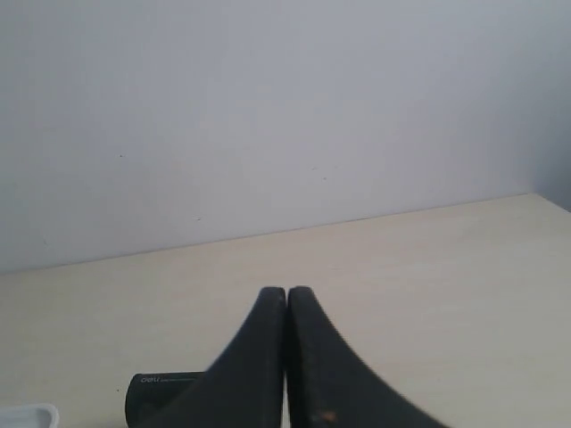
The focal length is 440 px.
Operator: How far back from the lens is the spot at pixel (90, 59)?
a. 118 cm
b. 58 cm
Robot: b. 58 cm
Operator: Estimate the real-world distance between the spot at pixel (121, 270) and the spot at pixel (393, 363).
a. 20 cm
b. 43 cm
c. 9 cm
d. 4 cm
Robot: b. 43 cm
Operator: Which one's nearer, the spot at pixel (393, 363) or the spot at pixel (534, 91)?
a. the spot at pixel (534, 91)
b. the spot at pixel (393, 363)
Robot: b. the spot at pixel (393, 363)
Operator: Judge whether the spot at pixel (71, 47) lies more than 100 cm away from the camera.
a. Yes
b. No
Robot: b. No
